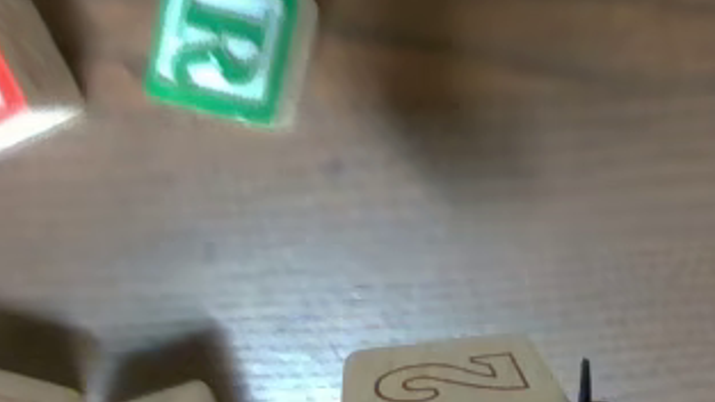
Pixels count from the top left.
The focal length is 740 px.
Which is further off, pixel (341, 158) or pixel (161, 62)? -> pixel (341, 158)
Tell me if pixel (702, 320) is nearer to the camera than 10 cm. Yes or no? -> no
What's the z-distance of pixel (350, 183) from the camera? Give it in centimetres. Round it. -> about 19 cm
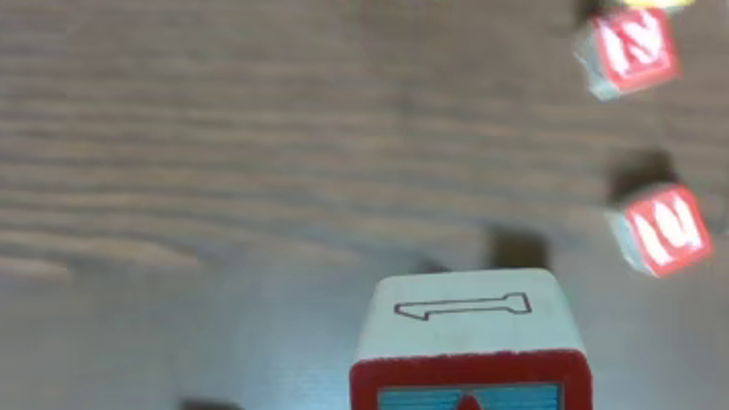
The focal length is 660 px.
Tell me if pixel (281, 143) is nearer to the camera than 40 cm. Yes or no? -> yes
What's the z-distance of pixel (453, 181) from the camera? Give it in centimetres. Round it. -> about 31 cm
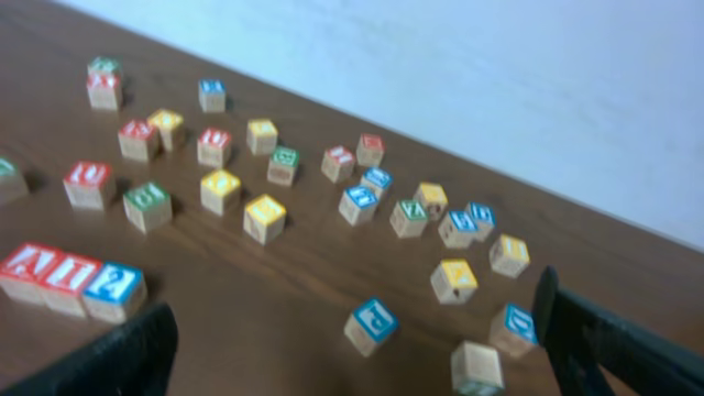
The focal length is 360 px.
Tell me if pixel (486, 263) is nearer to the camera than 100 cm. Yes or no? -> yes
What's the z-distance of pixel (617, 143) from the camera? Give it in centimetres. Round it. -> about 50 cm
